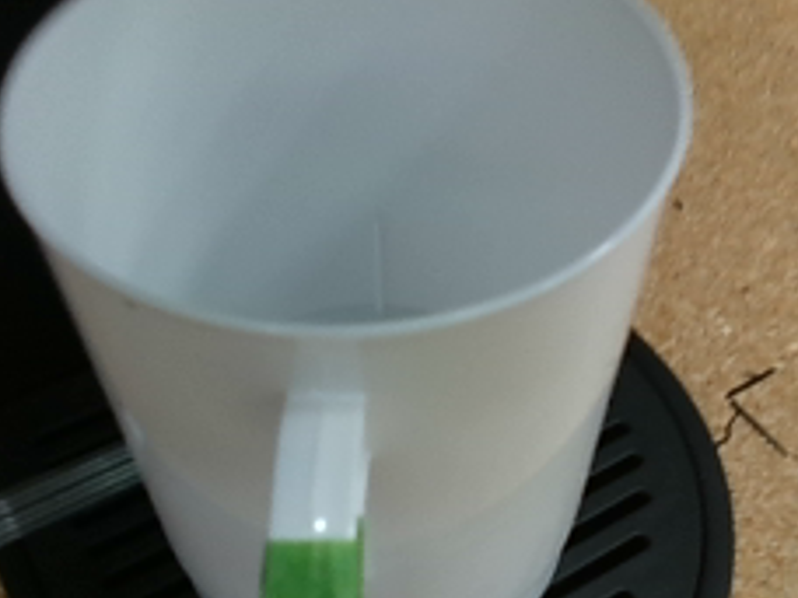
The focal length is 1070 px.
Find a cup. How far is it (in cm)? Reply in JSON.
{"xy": [341, 176], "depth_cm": 16.8}
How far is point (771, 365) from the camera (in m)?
0.24
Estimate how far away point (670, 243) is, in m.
0.26
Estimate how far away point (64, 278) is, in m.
0.11
